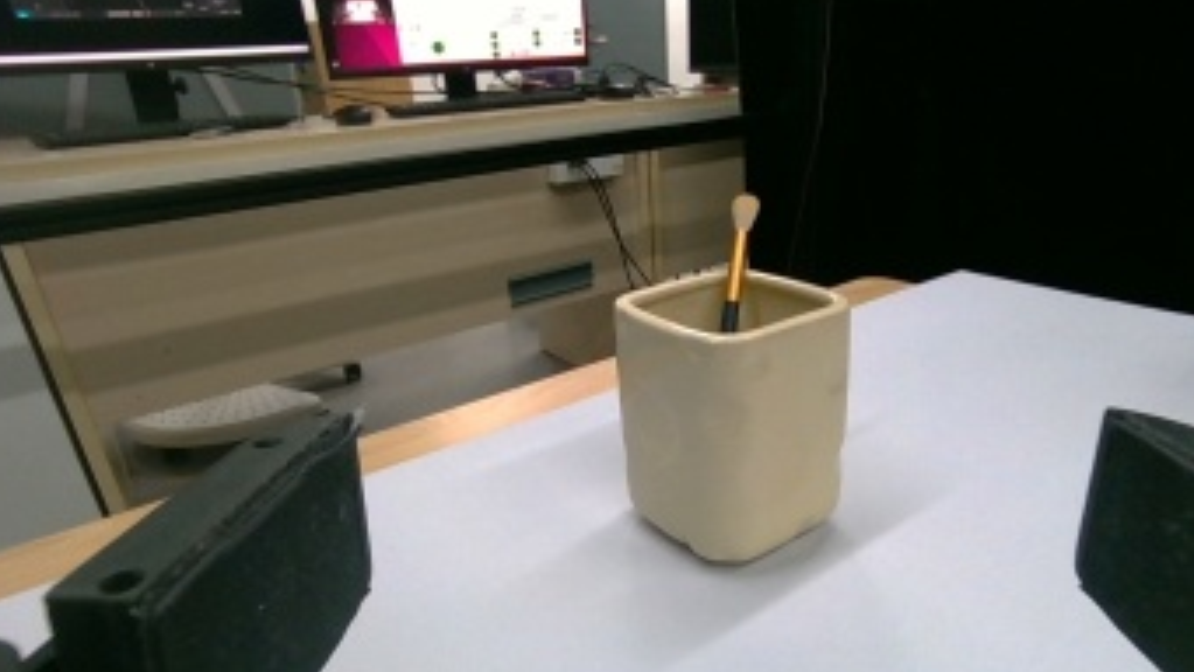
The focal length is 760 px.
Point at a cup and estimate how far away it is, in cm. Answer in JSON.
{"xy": [733, 400], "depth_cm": 28.9}
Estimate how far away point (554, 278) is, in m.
1.67
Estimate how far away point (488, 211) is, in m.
1.51
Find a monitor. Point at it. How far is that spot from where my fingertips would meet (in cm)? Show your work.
Where the fingertips would meet: at (703, 443), depth ~ 11.4 cm
Monitor: at (453, 26), depth ~ 168.7 cm
Forward = object depth - fingertip depth = 168.7 - 11.4 = 157.3 cm
Right of the fingertips ~ -42.3 cm
Down from the fingertips ~ -82.7 cm
Straight-line distance = sqrt(forward**2 + right**2 + down**2) = sqrt(157.3**2 + (-42.3)**2 + (-82.7)**2) = 182.7 cm
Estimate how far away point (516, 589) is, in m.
0.33
